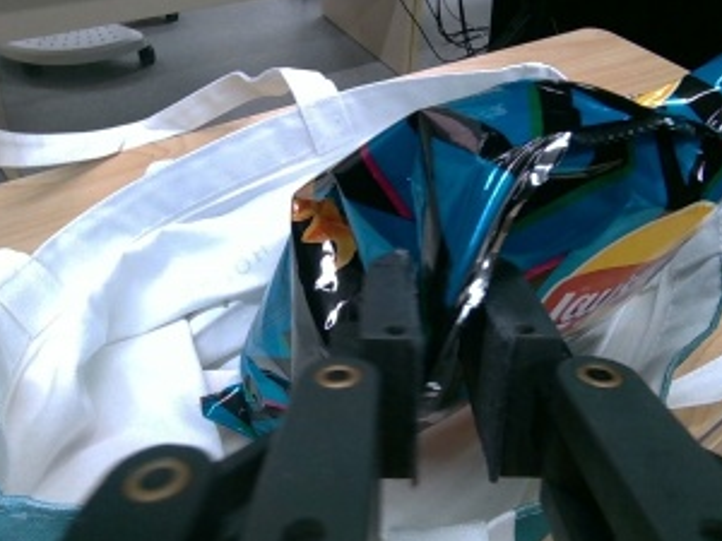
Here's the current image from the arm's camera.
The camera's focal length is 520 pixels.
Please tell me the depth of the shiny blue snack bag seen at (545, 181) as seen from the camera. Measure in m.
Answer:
~0.092 m
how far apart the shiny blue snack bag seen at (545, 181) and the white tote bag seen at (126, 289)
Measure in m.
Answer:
~0.217 m
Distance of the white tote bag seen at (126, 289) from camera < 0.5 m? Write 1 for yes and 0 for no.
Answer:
1
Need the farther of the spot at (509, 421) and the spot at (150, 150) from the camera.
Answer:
the spot at (150, 150)
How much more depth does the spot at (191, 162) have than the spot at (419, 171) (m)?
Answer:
~0.165 m
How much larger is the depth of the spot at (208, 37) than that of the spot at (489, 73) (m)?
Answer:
~1.490 m
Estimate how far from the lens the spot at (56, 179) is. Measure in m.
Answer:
~0.374 m
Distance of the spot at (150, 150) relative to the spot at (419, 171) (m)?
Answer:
~0.343 m
